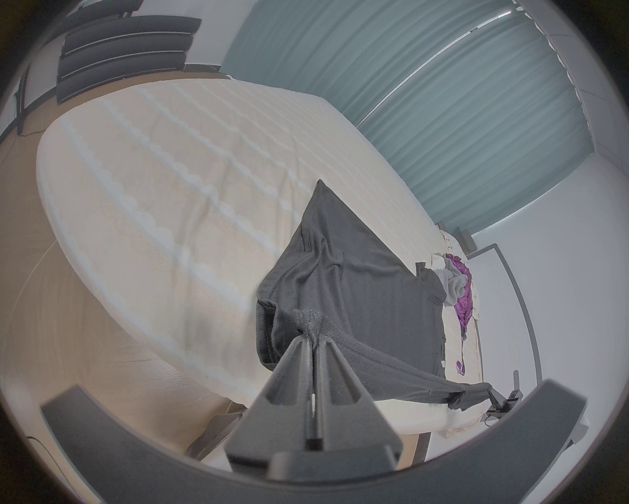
the point at (269,283) observed depth: 18.4 centimeters
the point at (447,133) range from camera: 104.3 centimeters
range the point at (443,144) to the point at (269,283): 181.8 centimeters
the point at (346,150) z-depth: 60.2 centimeters
range the point at (338,156) to the point at (226,365): 59.0 centimeters
